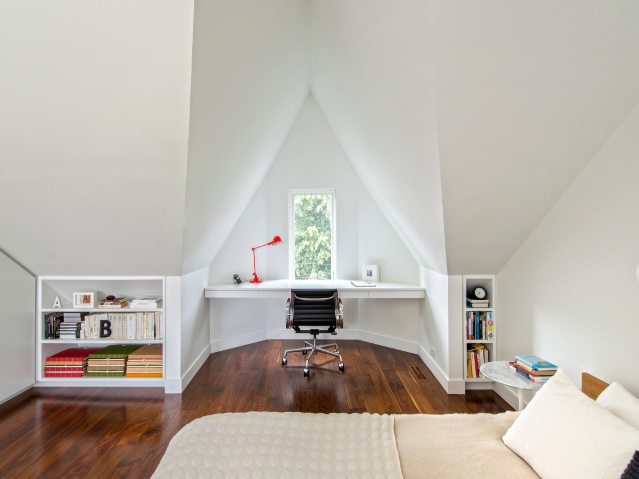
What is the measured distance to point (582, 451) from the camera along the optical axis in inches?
50.8

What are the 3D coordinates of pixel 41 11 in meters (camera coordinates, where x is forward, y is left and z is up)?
(1.54, 1.29, 1.06)

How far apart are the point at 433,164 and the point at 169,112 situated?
5.34 ft

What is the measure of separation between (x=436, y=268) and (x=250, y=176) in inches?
85.8

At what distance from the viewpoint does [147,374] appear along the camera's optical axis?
3347mm

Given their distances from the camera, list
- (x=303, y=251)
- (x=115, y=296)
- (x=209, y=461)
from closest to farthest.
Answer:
(x=209, y=461), (x=115, y=296), (x=303, y=251)

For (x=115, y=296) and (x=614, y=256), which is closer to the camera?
(x=614, y=256)

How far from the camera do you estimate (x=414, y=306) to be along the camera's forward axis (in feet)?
14.2

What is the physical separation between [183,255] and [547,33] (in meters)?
2.89

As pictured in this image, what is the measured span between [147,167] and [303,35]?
172 cm

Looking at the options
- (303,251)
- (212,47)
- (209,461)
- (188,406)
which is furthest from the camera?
(303,251)

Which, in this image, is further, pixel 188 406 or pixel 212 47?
pixel 188 406

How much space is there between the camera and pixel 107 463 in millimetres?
2210

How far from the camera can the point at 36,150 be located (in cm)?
216

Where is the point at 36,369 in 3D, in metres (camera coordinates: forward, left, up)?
(3.31, 2.81, -1.29)

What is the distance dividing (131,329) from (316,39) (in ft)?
10.7

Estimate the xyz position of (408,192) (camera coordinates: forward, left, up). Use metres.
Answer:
(2.86, -0.74, 0.39)

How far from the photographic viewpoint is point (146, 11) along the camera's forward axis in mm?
1573

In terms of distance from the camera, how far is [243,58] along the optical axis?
214cm

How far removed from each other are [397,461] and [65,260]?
3307 millimetres

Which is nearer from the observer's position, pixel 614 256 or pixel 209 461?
pixel 209 461

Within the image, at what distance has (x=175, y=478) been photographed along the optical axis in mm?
1313

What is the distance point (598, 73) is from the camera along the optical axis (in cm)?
169
